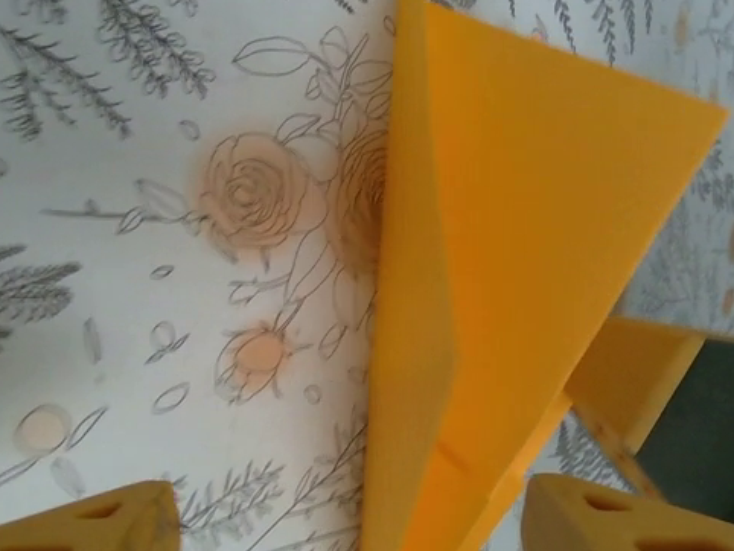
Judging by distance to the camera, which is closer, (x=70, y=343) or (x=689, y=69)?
(x=70, y=343)

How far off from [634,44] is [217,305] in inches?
8.59

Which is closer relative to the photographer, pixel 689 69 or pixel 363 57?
pixel 363 57

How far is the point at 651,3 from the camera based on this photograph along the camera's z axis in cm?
26.4

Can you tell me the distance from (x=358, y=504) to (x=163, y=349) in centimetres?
8.0

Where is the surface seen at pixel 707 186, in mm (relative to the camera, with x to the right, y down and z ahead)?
(189, -49, 341)

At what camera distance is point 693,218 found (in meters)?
0.332

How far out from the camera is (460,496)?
13.8 centimetres

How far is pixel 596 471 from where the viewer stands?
0.284 meters

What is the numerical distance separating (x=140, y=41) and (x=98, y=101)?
1.5 centimetres

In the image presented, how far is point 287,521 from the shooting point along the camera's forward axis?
15.4cm

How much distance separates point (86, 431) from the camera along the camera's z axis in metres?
0.115

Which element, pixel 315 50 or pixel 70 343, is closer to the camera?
pixel 70 343

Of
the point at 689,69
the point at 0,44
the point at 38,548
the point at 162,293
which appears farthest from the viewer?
the point at 689,69

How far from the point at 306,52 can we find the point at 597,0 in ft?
0.480

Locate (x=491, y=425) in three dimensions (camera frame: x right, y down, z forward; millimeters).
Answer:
(28, 34, 137)

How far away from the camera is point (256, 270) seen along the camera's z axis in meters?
0.139

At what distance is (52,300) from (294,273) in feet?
0.184

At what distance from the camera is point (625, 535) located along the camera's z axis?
0.235ft

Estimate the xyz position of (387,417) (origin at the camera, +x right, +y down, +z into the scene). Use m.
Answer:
(0.005, 0.036, 0.151)

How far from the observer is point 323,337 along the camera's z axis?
6.13 inches

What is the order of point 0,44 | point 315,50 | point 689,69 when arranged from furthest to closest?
point 689,69, point 315,50, point 0,44

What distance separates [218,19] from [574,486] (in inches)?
4.35
